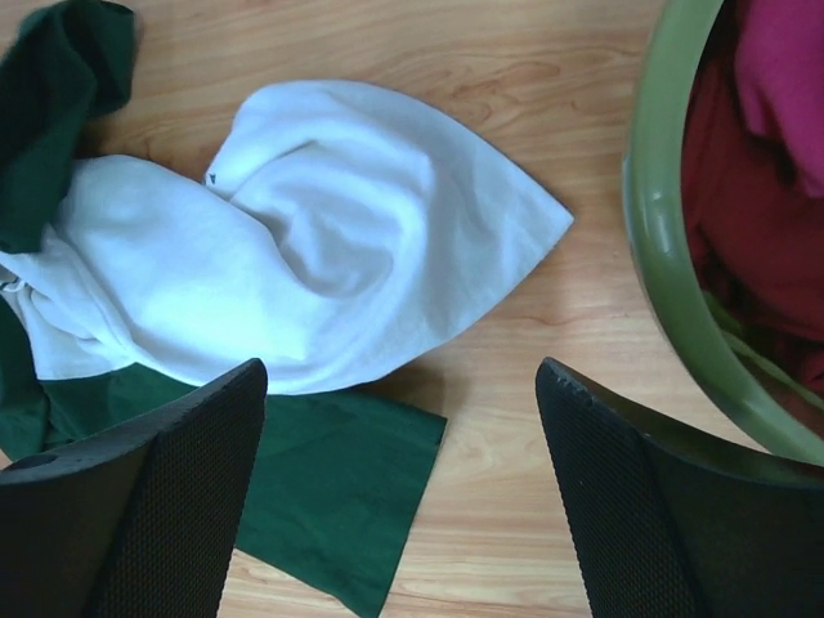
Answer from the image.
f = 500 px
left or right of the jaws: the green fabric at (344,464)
left
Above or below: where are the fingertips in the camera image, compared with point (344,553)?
above
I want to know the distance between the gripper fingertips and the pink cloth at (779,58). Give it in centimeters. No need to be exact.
roughly 14 cm
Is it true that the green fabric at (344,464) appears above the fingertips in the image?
no
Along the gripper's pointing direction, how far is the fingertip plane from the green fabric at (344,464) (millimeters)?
roughly 48 mm
